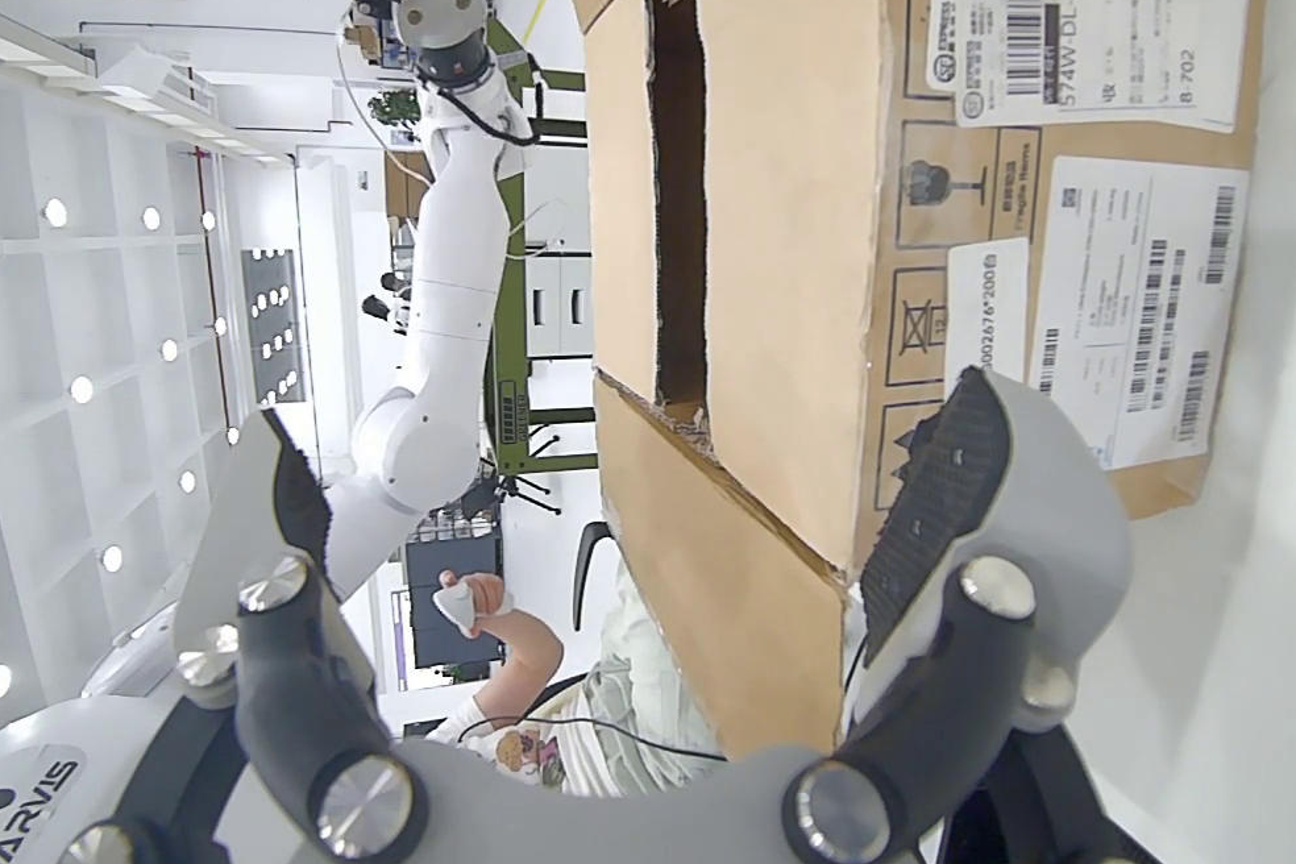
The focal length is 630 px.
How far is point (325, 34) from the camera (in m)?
5.15
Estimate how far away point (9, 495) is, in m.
4.30
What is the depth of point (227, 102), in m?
6.25
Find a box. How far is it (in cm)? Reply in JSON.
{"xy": [800, 183], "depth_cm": 19.4}
